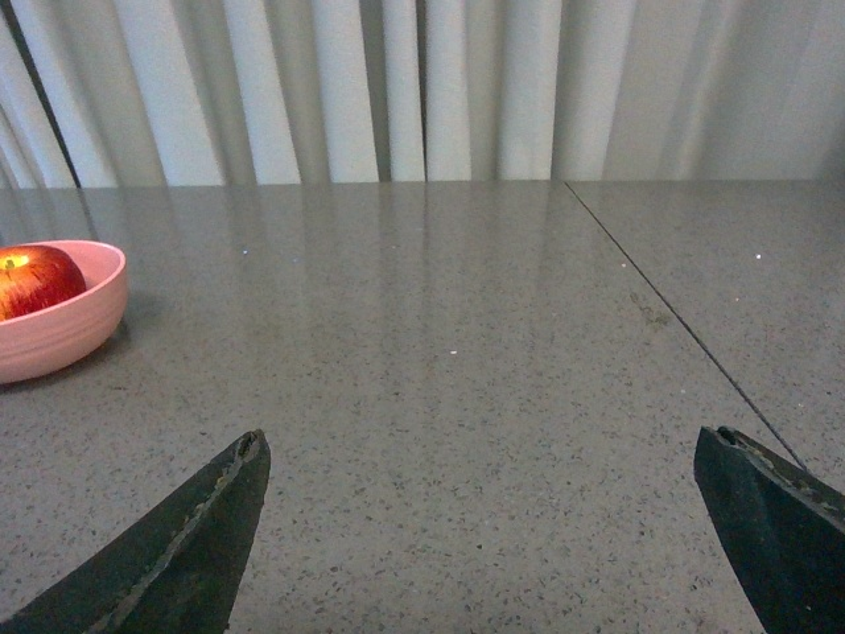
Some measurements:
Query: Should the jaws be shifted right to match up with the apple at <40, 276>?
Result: nope
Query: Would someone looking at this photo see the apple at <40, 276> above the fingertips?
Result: Yep.
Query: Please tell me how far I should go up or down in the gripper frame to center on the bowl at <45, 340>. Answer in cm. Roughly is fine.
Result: 9 cm down.
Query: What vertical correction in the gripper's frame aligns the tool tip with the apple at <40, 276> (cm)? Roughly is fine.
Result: 7 cm down.
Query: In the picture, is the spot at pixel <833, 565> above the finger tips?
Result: Nope.
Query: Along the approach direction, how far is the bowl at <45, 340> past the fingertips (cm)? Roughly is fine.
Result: Approx. 17 cm.
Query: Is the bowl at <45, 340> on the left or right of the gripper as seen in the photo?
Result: Left!
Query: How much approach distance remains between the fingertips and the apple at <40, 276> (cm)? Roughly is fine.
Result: About 22 cm.
